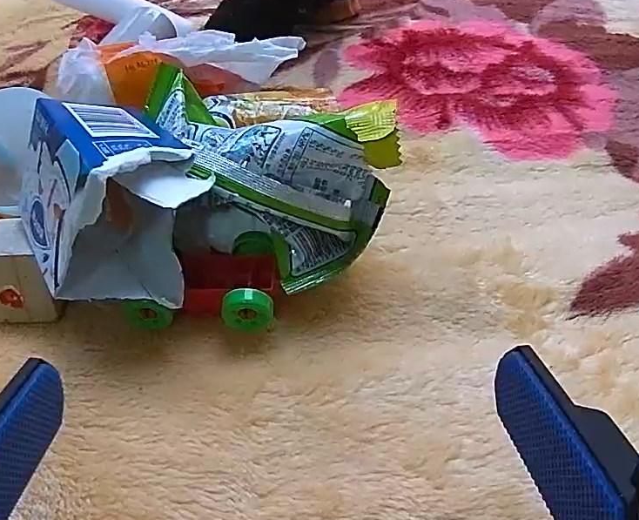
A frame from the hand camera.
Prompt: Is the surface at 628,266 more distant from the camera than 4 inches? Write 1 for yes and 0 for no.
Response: 1

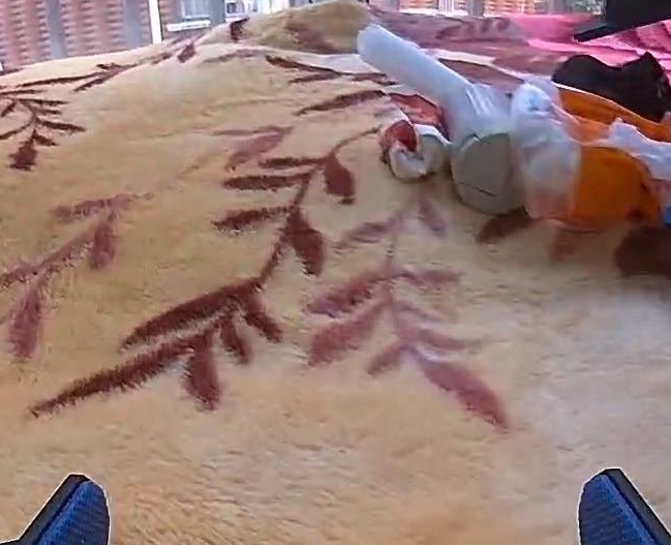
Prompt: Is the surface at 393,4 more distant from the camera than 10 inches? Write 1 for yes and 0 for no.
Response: 1

